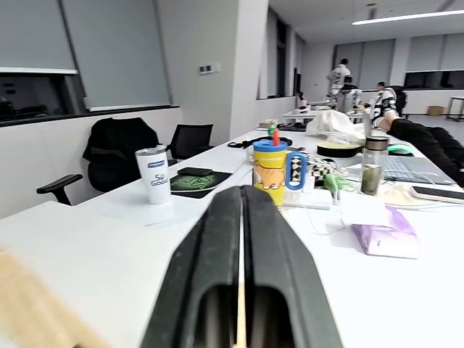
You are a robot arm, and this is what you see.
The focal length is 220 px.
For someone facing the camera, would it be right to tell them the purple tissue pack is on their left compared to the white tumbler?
yes
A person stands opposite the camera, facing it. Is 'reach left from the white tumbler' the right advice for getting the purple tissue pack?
yes
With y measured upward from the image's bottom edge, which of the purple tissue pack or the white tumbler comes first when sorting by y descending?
the white tumbler
